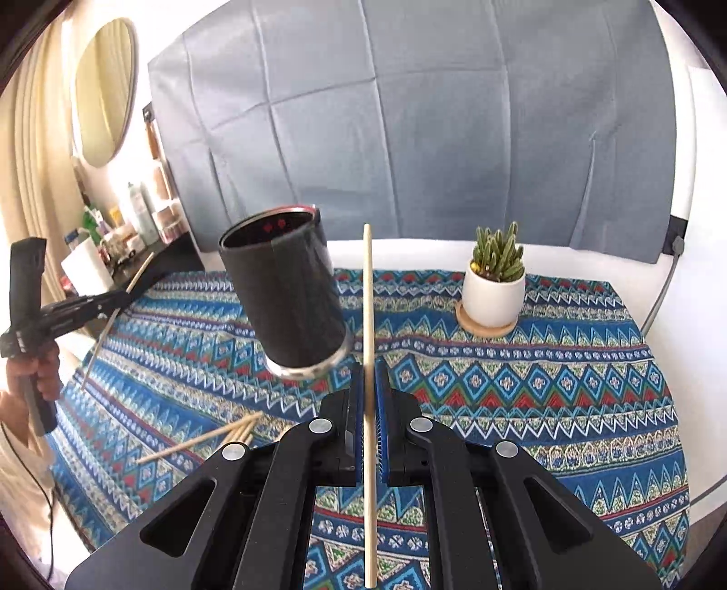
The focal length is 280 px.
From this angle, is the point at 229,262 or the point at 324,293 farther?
the point at 324,293

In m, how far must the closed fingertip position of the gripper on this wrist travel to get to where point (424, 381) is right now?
0.170

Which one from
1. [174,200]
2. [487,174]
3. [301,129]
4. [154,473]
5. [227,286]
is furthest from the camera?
[174,200]

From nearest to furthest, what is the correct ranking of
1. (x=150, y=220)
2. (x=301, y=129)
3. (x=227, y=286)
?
1. (x=301, y=129)
2. (x=227, y=286)
3. (x=150, y=220)

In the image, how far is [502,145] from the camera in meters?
0.355

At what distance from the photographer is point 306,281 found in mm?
253

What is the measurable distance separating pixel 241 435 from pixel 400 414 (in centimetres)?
23.8

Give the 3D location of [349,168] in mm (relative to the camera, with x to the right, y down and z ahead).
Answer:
(-24, -241, 461)

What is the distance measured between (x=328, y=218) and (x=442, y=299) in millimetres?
294

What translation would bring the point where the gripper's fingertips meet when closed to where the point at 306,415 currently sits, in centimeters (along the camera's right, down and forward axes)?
(-5.8, 7.8, 13.4)

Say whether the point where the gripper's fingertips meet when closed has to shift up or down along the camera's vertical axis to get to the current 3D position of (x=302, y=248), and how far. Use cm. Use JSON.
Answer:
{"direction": "up", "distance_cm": 8.3}

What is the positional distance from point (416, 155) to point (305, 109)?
217mm

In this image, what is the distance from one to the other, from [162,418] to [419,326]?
0.354m

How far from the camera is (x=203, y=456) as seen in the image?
0.748 ft

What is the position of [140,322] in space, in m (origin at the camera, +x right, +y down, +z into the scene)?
(-0.477, 0.044, 0.459)

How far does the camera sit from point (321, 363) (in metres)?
0.308

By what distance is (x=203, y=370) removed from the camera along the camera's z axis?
330 millimetres

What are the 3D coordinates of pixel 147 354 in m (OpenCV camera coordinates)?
(-0.373, 0.090, 0.373)

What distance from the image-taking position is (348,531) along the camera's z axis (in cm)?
16.6

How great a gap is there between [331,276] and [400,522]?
0.242 meters

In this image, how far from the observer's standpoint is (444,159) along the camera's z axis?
40.4cm

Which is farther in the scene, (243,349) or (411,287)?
(411,287)

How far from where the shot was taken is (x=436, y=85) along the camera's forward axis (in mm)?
328

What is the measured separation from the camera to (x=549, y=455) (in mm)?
181

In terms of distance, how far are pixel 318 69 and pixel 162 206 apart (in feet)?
1.892

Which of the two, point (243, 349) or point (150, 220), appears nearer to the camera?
point (243, 349)

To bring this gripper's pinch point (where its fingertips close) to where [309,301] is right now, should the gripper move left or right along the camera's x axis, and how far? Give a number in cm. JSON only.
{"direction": "left", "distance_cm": 5.3}
